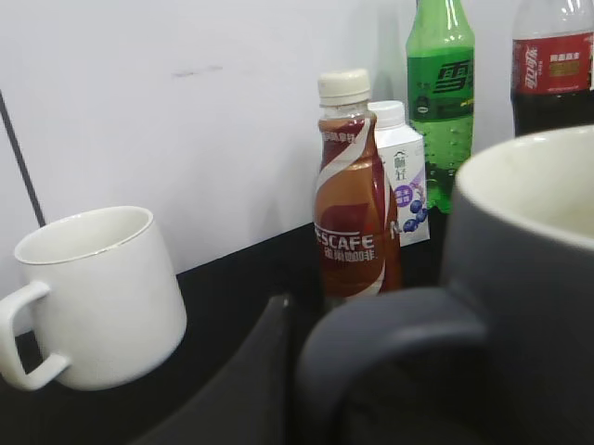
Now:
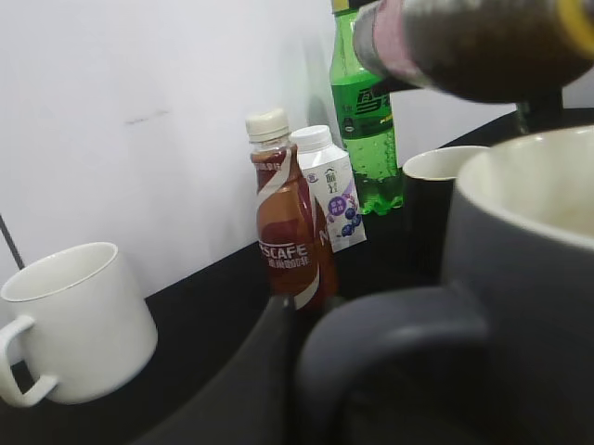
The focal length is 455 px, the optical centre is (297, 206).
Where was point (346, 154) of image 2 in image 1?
[420, 137]
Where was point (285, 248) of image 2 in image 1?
[348, 238]
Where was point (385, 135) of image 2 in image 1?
[463, 121]
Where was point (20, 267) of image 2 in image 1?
[41, 224]
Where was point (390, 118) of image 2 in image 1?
[471, 101]
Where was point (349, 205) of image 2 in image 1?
[416, 196]
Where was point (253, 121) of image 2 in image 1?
[329, 80]
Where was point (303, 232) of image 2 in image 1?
[372, 220]
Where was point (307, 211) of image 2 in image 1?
[379, 197]
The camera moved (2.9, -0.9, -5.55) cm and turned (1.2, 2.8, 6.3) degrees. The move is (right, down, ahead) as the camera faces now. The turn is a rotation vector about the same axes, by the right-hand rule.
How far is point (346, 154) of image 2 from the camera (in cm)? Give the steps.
In image 1: (420, 137)
Lens distortion: small
With the camera's turn undone = (420, 137) rotated by (-1.2, -2.8, -6.3) degrees = (388, 136)
Shift in x = 388 - 346 = 42 px
Pixels from centre = 388 - 297 = 91 px
Depth = (focal length * move right - pixels from centre * move ahead) / shift = (455 * 2.9 - 91 * (-5.55)) / 42 = (1319.5 - (-505.05)) / 42 = 1824.55 / 42 = 43.4 cm
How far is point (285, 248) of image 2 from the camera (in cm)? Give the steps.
In image 1: (348, 238)
Lens distortion: small
With the camera's turn undone = (348, 238) rotated by (-1.2, -2.8, -6.3) degrees = (329, 243)
Shift in x = 329 - 285 = 44 px
Pixels from centre = 329 - 297 = 32 px
Depth = (focal length * move right - pixels from centre * move ahead) / shift = (455 * 2.9 - 32 * (-5.55)) / 44 = (1319.5 - (-177.6)) / 44 = 1497.1 / 44 = 34.0 cm
